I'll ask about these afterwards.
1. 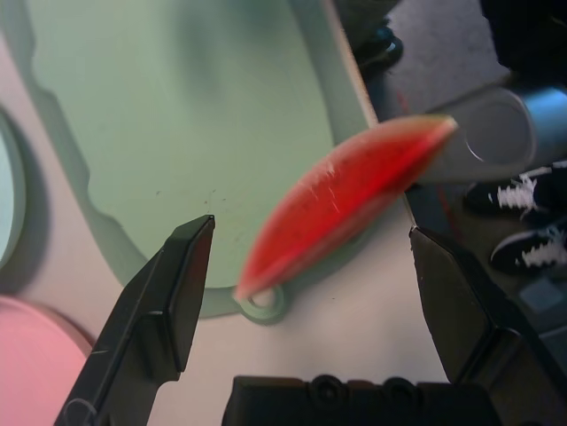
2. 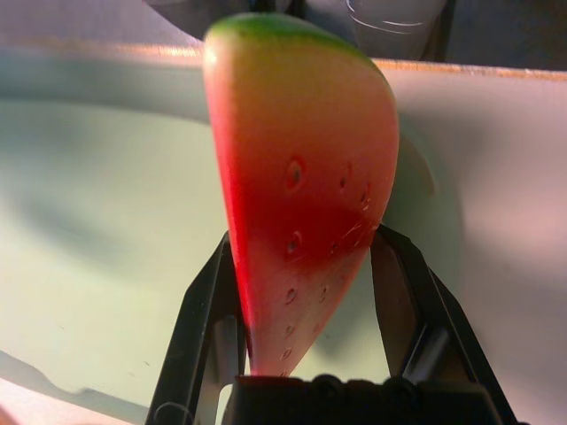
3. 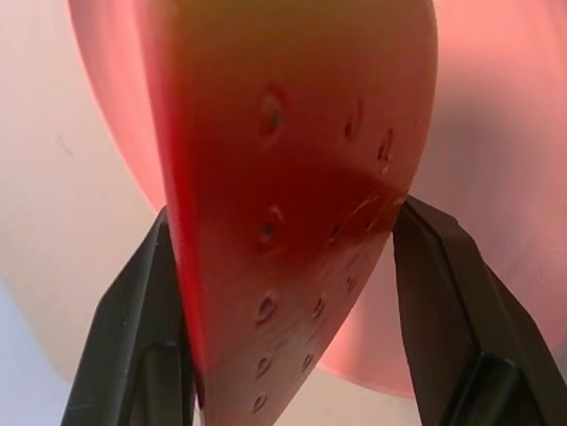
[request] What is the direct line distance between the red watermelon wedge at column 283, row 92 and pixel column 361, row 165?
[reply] 3.1 cm.
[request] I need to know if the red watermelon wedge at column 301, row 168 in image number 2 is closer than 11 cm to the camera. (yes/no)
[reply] Yes.
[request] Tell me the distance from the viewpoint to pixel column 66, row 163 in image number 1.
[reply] 27.4 cm.
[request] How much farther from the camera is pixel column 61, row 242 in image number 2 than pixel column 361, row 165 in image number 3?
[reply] 11.0 cm.
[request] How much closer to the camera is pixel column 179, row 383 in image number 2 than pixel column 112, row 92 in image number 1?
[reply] 18.8 cm.
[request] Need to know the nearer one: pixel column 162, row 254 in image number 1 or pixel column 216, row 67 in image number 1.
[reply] Pixel column 162, row 254 in image number 1.
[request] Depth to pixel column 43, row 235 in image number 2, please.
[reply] 20.6 cm.
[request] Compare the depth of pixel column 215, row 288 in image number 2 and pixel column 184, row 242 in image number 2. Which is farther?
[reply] Pixel column 184, row 242 in image number 2.
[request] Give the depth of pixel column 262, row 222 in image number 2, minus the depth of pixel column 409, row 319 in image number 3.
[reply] -5.0 cm.
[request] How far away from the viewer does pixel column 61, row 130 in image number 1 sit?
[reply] 27.0 cm.
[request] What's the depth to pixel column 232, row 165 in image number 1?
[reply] 24.5 cm.
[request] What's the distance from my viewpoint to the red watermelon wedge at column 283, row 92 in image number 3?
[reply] 6.5 cm.
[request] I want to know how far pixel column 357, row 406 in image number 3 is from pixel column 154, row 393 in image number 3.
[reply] 20.7 cm.
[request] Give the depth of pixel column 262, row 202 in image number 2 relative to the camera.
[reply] 6.5 cm.
